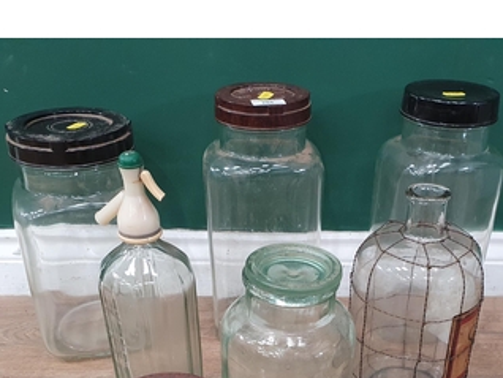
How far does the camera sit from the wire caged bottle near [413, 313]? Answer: 1.39 meters
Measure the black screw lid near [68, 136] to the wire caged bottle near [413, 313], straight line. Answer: 0.50 meters
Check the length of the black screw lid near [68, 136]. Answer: 0.14 meters
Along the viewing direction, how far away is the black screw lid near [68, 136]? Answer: 1.20 meters
